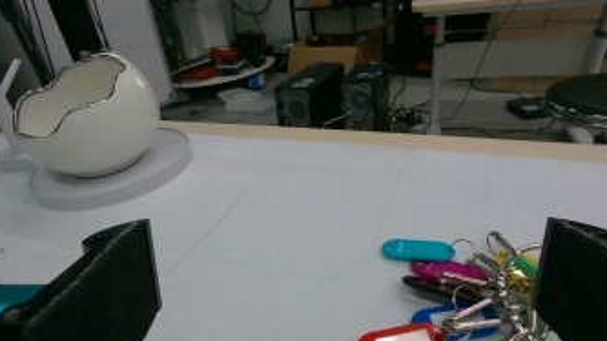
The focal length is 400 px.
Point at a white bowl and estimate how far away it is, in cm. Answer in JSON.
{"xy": [86, 121], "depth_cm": 33.9}
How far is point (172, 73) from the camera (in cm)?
265.1
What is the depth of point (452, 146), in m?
0.404
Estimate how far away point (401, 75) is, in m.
2.557
